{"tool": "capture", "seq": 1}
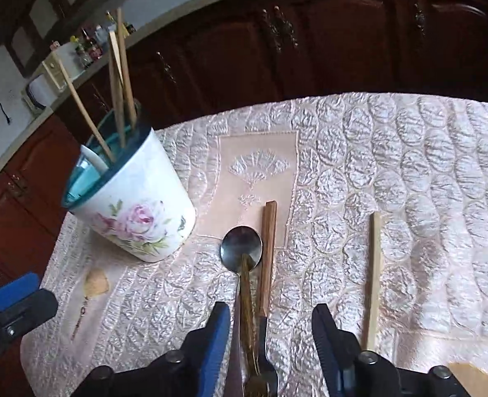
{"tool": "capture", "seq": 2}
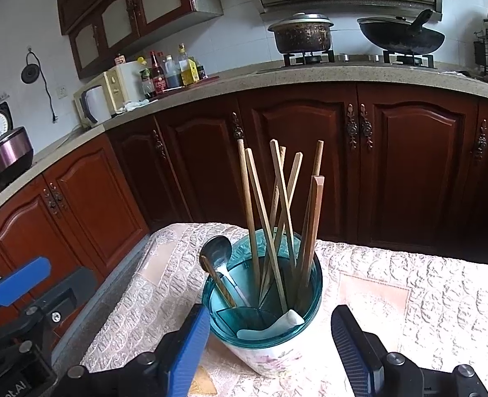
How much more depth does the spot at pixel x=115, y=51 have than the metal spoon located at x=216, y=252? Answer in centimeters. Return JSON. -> {"estimate_cm": 99.3}
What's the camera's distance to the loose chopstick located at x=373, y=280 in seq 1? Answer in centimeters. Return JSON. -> {"estimate_cm": 15.9}
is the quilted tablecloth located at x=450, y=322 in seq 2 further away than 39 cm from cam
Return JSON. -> {"estimate": false}
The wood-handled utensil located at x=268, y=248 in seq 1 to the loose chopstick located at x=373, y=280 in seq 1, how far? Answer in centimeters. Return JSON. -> {"estimate_cm": 9.2}
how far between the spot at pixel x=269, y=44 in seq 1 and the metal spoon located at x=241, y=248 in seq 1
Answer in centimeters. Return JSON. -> {"estimate_cm": 72.6}
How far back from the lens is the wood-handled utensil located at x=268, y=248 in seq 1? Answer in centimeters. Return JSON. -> {"estimate_cm": 21.4}
